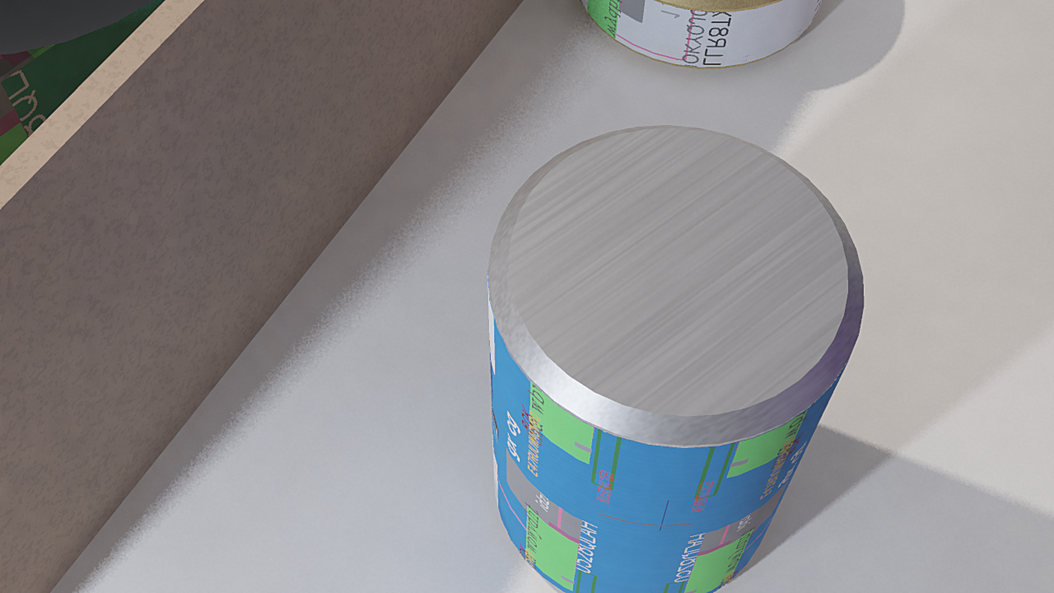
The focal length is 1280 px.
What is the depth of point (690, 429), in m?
0.233
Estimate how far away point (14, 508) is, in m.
0.293
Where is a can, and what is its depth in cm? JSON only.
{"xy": [660, 354], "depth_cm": 23.8}
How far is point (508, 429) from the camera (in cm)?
27.5
